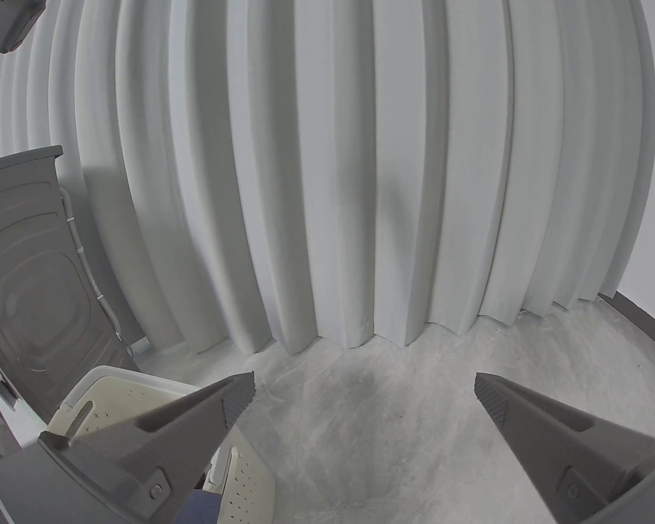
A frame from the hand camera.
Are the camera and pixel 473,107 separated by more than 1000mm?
no
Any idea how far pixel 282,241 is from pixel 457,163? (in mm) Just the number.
558
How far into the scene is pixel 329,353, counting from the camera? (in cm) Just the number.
85
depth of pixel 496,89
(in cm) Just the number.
44
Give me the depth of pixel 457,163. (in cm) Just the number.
60
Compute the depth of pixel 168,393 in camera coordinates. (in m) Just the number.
0.37
